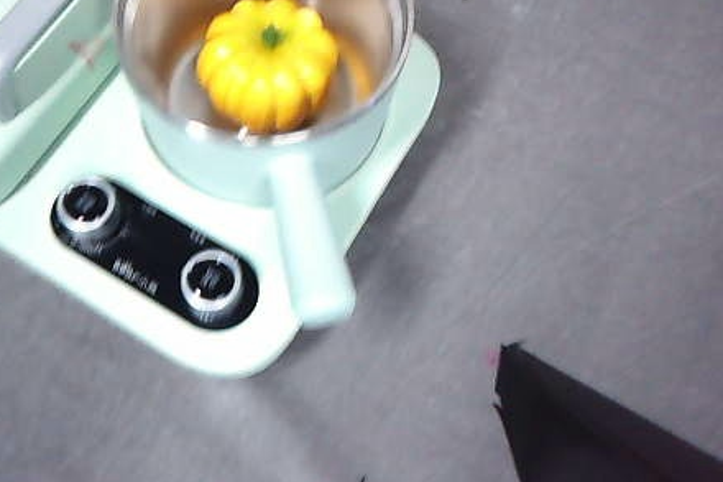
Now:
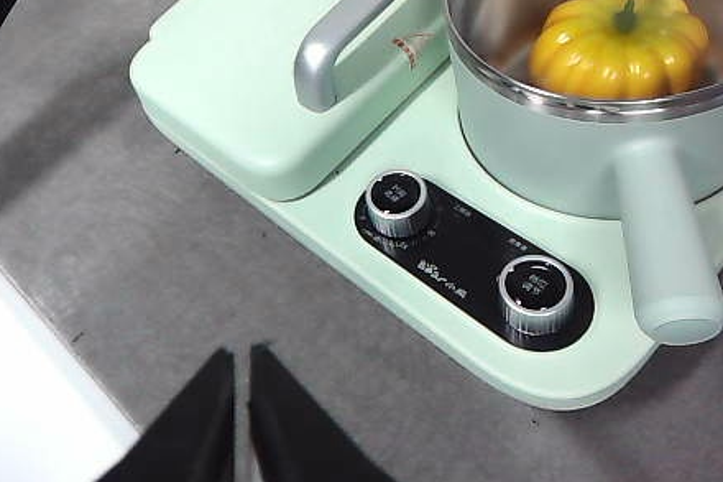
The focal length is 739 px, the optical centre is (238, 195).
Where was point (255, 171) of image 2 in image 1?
out of view
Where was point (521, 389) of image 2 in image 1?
[204, 369]
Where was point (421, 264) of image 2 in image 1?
[115, 264]
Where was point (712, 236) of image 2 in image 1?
[344, 215]
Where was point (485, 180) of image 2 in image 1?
[169, 176]
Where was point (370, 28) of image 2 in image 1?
[45, 35]
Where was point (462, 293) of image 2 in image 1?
[152, 288]
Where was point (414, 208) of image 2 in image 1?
[105, 215]
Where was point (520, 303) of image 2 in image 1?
[199, 294]
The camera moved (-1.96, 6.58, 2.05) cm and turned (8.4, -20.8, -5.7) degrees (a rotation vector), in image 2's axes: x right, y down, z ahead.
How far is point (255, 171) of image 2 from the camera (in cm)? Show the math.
Match in image 1: out of view, so can't triangulate
Estimated depth ≈ 42.4 cm
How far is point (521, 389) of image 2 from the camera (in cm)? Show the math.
Match in image 1: (204, 369)
Lens distortion: small
Without the rotation = (204, 369) rotated by (-8.4, 20.8, 5.7) degrees = (460, 510)
Disparity in y = 510 − 389 = 121 px
Pixels from centre = 510 − 195 = 315 px
Depth = (focal length × move down − pixels from centre × move ahead) / disparity = (739 × 6.58 − 315 × 2.05) / 121 = (4862.62 − 645.75) / 121 = 4216.87 / 121 = 34.9 cm
